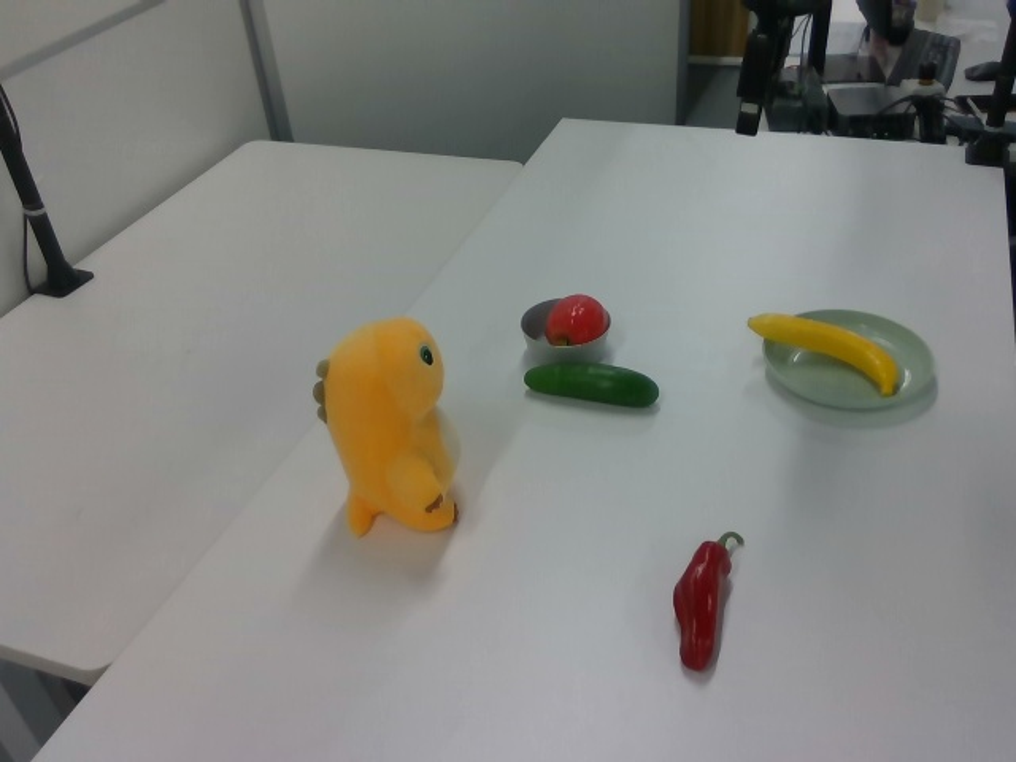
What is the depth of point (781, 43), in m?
0.960
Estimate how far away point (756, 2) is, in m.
0.936
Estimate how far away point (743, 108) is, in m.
0.976
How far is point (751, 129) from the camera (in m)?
0.986
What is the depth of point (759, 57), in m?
0.930
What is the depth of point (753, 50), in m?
0.929
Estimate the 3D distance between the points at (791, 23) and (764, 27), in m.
0.094
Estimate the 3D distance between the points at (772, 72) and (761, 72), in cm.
3.3
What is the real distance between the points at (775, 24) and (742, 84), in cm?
6.4
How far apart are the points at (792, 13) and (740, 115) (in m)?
0.106
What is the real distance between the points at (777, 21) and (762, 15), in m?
0.015
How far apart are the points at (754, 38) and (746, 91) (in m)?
0.049
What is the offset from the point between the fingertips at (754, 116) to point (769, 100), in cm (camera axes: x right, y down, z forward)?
2.3, -2.5, 2.8
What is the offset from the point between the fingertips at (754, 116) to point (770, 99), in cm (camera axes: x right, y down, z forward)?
2.4, -2.6, 2.6
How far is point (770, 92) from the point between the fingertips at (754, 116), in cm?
4.5
